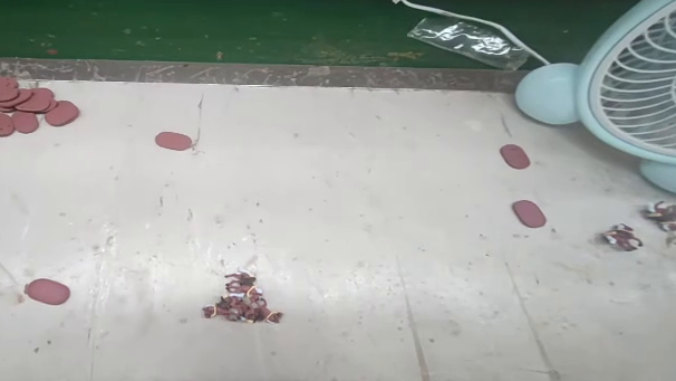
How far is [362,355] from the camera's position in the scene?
281 millimetres

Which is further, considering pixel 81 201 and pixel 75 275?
pixel 81 201

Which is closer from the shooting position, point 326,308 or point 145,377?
point 145,377

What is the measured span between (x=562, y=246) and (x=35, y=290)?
464mm

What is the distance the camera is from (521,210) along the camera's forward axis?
405 millimetres

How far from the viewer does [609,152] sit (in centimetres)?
48.5

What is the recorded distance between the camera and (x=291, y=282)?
0.29 metres

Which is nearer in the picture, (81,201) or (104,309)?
(104,309)

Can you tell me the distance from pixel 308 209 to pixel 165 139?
0.16 meters

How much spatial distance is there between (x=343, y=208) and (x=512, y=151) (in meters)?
0.20

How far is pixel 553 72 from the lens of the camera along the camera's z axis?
0.43 meters

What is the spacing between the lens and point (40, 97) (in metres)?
0.28

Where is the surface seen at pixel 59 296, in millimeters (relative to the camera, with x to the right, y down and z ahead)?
(-210, 108, 211)

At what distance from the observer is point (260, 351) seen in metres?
0.25

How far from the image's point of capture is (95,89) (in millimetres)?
309

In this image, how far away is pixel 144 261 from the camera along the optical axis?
0.25 m

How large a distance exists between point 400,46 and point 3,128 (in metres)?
0.44

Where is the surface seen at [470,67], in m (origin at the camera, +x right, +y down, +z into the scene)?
(0.130, -0.176, 0.489)

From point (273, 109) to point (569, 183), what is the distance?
302 mm

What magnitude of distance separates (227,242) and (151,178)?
0.343 ft

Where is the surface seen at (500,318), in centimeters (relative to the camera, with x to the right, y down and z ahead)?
(12.7, 14.3, 34.3)
